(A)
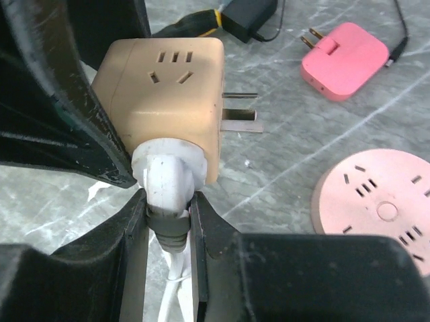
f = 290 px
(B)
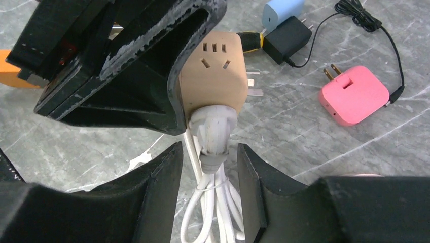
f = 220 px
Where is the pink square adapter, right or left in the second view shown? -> Right
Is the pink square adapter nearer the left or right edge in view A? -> Right
